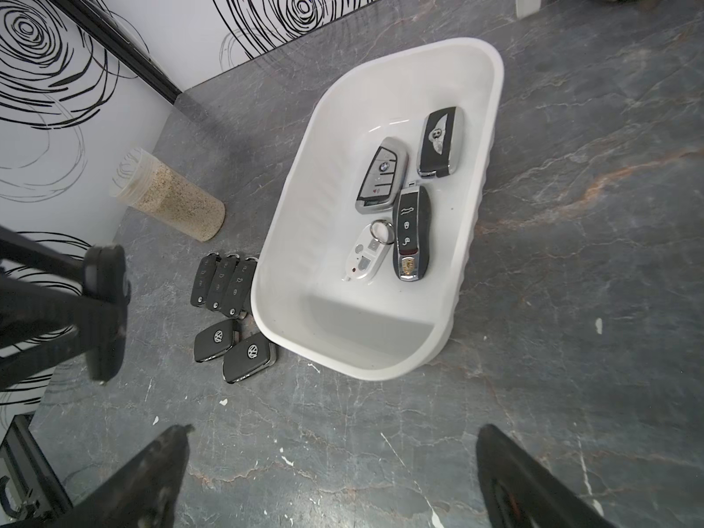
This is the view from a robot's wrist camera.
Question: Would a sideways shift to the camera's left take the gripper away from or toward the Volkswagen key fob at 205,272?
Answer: toward

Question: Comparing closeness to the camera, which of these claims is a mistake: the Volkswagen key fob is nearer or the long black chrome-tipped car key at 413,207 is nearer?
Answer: the Volkswagen key fob is nearer

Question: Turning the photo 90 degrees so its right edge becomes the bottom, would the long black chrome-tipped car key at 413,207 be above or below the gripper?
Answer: below

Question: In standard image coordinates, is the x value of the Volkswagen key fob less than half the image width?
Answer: yes

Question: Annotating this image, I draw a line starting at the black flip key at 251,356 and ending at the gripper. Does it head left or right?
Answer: right

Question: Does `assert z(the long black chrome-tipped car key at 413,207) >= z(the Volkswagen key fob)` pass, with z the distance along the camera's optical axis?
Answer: no

